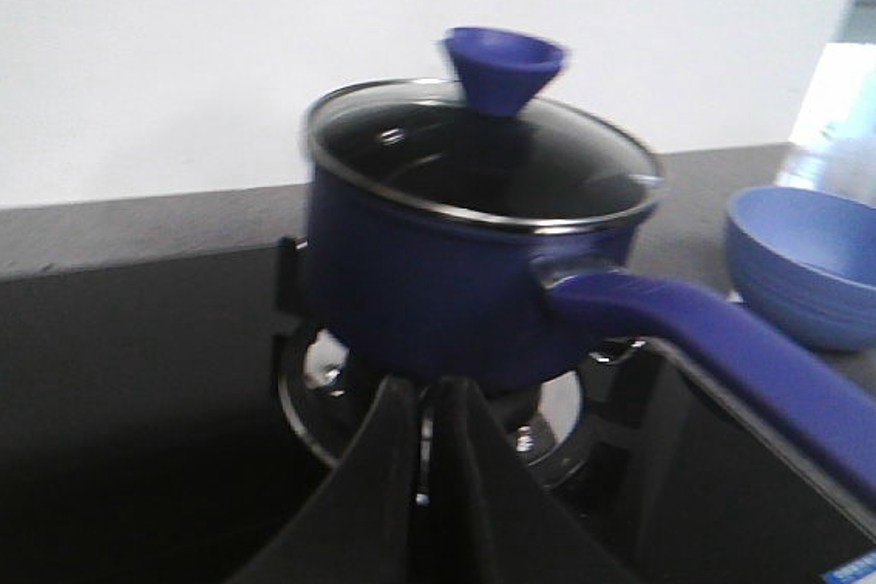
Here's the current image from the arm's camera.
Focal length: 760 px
Prompt: Where is the lid knob vertically relative to where my hand is pointing, in the wrist camera image? Tell me briefly.
Response: I'd say 0.021 m up.

Prompt: how much further forward from the jaw tips to the light-blue bowl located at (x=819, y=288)
Tell me briefly.
Response: 0.319 m ahead.

Prompt: Tell me whether the light-blue bowl sits left of the fingers.
Response: no

Prompt: How far forward must the end effector still travel before its fingertips draw even with the lid knob? Tell me briefly.
Response: 0.214 m ahead.

